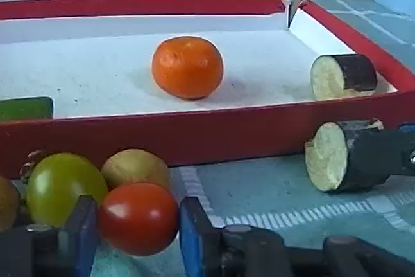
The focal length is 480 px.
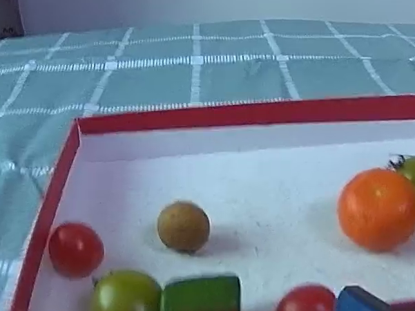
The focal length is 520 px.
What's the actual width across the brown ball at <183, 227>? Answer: Approx. 2.8 cm.
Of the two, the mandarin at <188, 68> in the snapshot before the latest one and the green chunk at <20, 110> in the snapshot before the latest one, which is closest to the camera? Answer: The green chunk.
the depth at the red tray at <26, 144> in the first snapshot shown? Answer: Approx. 21.0 cm.
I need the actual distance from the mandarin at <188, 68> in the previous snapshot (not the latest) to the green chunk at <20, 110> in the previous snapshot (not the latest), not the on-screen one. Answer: Approx. 11.3 cm.
